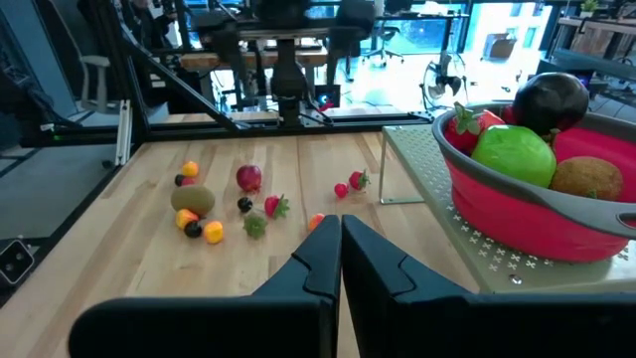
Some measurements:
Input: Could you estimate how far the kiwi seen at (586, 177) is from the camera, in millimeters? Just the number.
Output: 266
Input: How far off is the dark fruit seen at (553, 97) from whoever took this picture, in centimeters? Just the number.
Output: 27.7
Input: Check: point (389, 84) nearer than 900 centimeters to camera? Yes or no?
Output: yes
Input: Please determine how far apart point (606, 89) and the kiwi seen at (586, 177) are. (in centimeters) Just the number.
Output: 380.8
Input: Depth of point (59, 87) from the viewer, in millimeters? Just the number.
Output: 796
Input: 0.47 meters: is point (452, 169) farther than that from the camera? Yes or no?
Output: no
